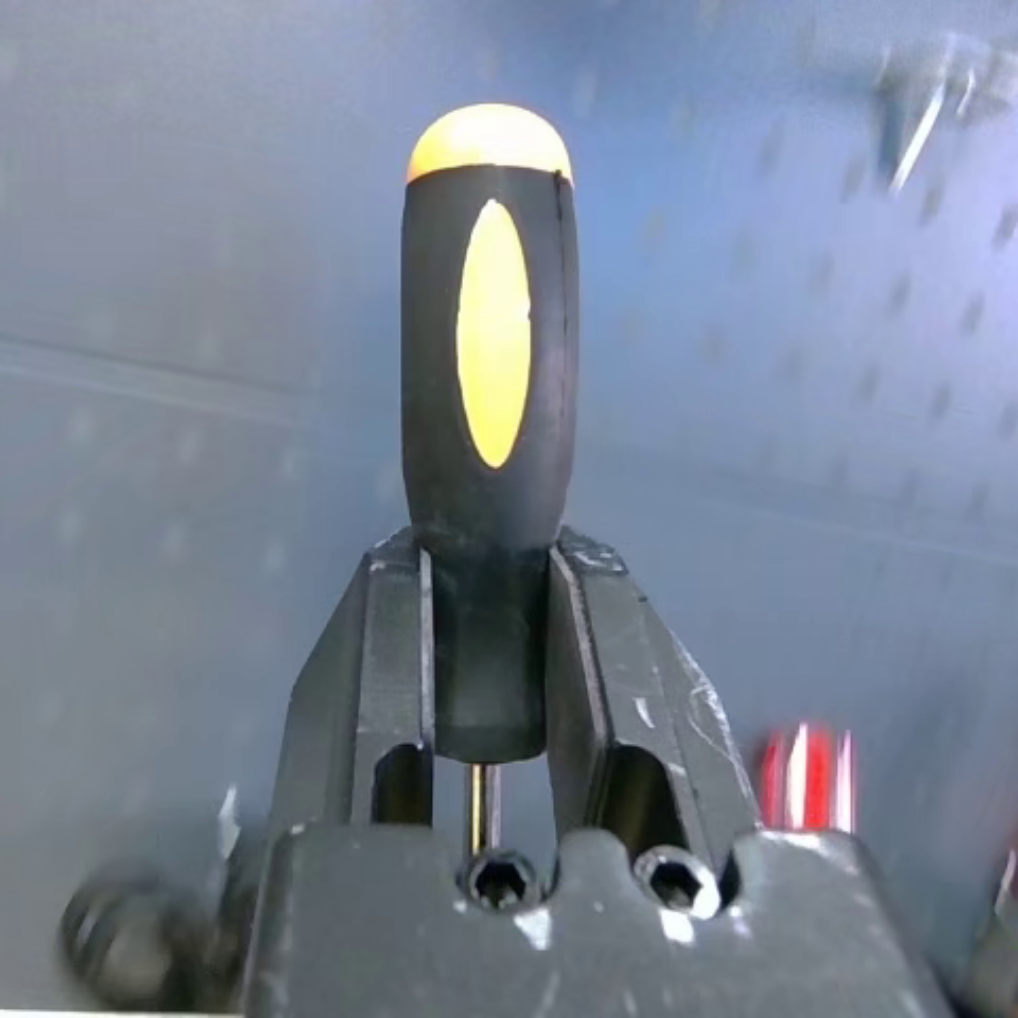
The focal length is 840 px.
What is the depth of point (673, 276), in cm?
20.8
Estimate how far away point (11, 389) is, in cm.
18.7
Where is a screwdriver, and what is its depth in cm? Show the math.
Position in the image: (488, 404)
Edges: (489, 104), (489, 764)
Size in pixels = 764 - 104 = 660 px
True size: about 8.3 cm
Distance from the camera = focal length * true size / size in pixels = 840 * 8.3 / 660 = 10.6 cm
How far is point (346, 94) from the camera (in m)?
0.18
